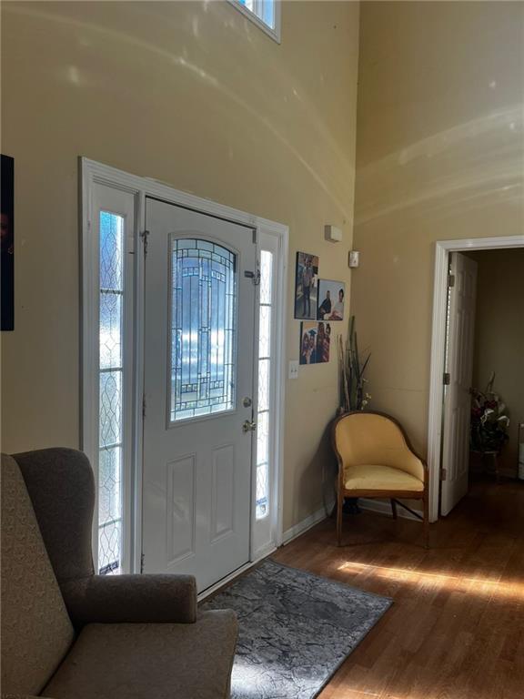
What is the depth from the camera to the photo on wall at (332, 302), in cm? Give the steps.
Edges: (331, 280), (330, 321)
Actual span across the view ≈ 31.9 cm
Span in the image = √((331 - 330)² + (321 - 280)²) = 41 px
Focal length ≈ 510 px
Distance = focal length · actual span / span in the image = 510 · 31.9 / 41 = 396.8 cm
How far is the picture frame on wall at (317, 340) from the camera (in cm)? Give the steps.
Edges: (314, 321), (314, 364)
Actual span across the view ≈ 31.3 cm
Span in the image = 364 - 321 = 43 px
Distance = focal length · actual span / span in the image = 510 · 31.3 / 43 = 371.2 cm
